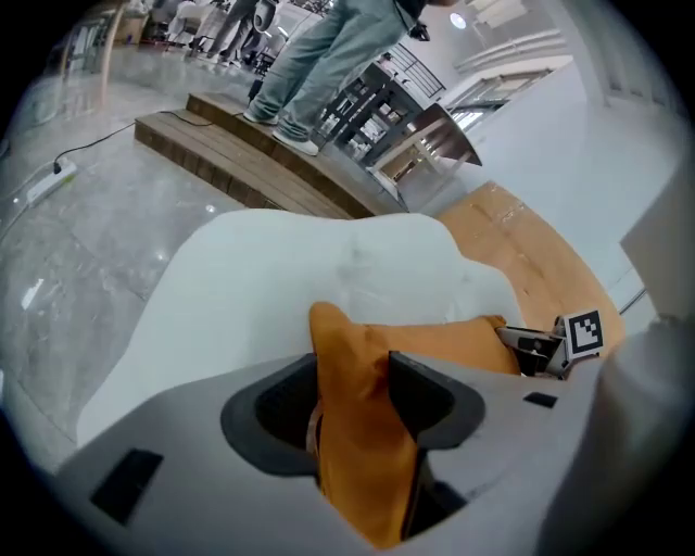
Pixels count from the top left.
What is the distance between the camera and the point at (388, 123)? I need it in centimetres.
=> About 113.9 centimetres.
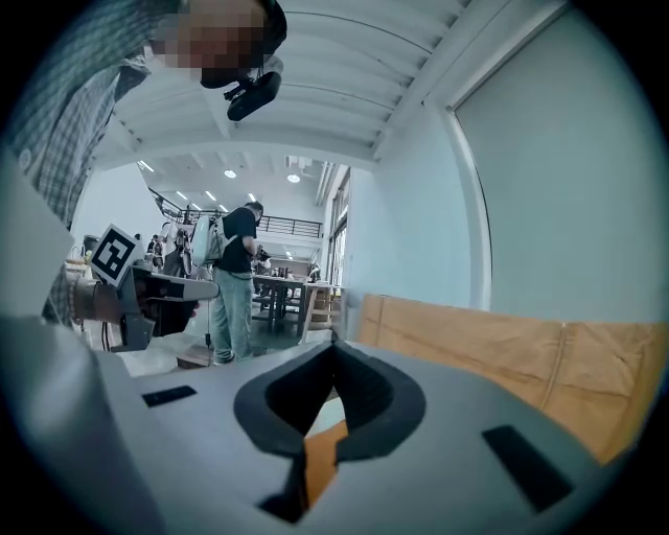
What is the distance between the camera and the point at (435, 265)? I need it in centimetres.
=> About 88.0 centimetres.
